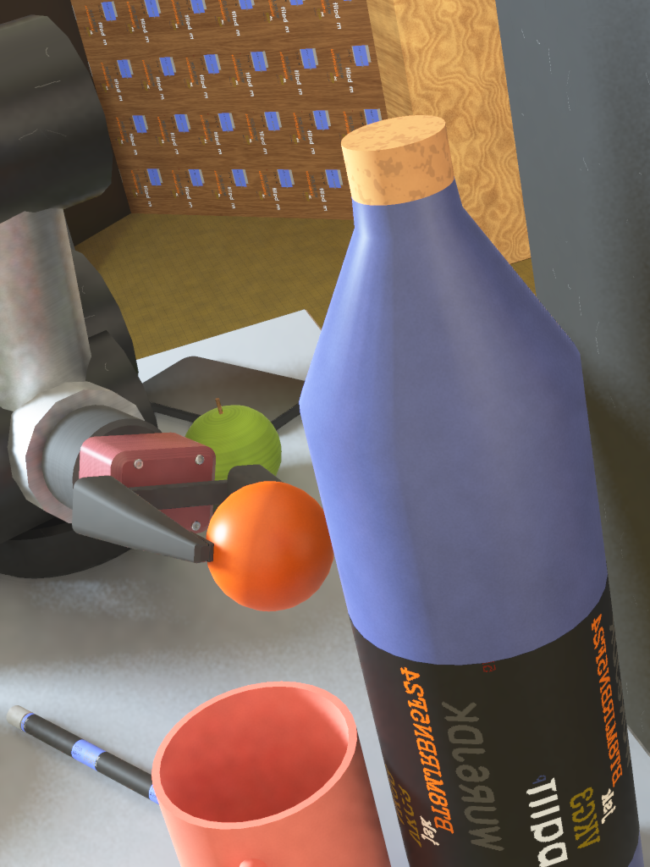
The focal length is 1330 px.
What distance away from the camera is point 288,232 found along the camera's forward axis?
4000 mm

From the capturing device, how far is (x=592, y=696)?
431 millimetres

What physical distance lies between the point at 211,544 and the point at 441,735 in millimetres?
169

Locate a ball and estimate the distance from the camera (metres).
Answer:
(270, 546), 0.555 metres

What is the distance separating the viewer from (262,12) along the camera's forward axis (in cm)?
378.4

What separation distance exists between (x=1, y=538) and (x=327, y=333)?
412mm

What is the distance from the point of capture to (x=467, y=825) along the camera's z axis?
1.461 feet

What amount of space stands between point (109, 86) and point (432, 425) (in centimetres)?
410.7

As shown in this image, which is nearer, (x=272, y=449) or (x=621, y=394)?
(x=272, y=449)

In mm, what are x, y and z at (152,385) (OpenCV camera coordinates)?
(-130, -36, 1001)

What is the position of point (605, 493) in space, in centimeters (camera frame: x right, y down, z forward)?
(24.2, 5.1, 114.3)

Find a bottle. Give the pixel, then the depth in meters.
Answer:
[467,529], 0.386 meters

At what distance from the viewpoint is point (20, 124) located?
2.146ft

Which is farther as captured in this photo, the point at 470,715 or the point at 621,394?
the point at 621,394

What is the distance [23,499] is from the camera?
0.740 m

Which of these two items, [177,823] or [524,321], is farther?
[177,823]

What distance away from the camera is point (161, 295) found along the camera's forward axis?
3748mm

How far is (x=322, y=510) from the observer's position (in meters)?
0.577

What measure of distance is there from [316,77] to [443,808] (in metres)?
3.537
